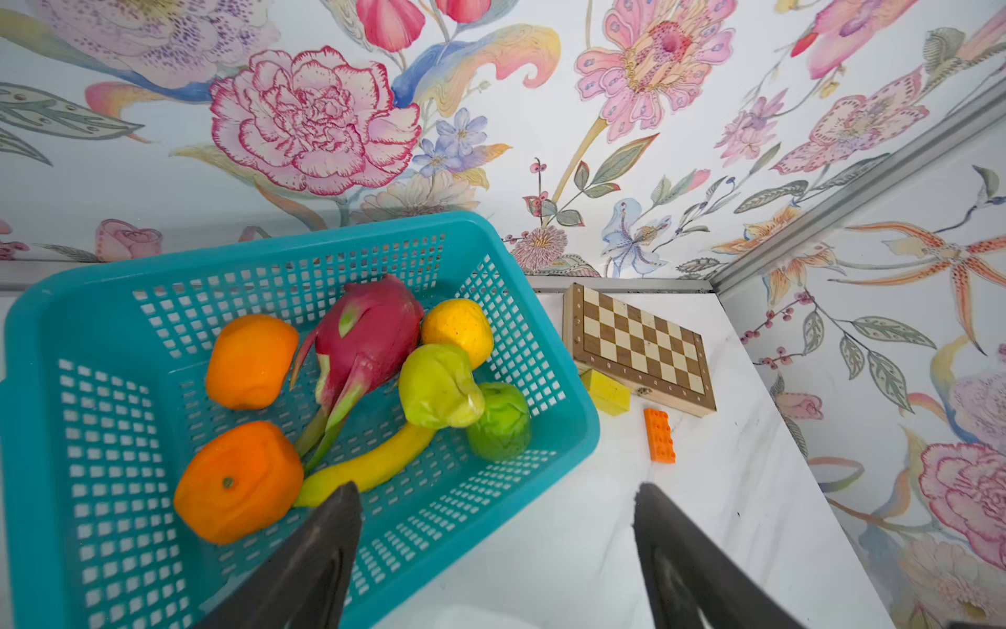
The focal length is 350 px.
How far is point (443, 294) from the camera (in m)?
0.440
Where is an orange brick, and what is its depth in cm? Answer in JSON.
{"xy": [659, 435], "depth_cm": 46.6}
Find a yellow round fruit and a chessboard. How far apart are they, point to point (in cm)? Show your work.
Yellow round fruit: at (459, 329), depth ~ 34.8 cm
Chessboard: at (642, 349), depth ~ 50.5 cm
Gap in the image plane ~ 24.8 cm
Depth gap = 50.5 - 34.8 = 15.7 cm
Total distance = sqrt(gap in the image plane**2 + depth gap**2) = sqrt(24.8**2 + 15.7**2) = 29.4 cm
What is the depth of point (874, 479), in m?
0.559
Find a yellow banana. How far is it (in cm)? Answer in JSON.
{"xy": [370, 463], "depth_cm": 30.3}
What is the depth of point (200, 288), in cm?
27.1
